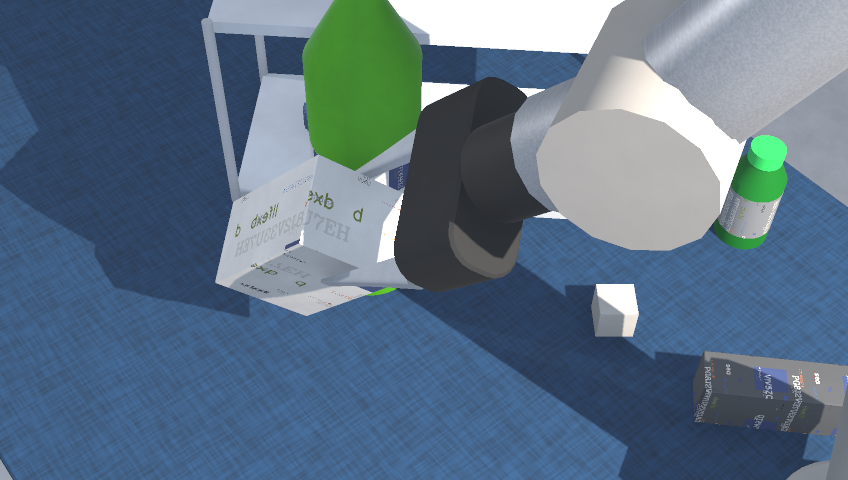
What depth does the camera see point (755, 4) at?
474 mm
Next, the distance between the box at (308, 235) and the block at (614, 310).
300 mm
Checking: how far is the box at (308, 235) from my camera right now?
747 mm
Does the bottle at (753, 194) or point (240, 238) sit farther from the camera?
the bottle at (753, 194)
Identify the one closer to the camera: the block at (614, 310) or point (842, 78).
the block at (614, 310)
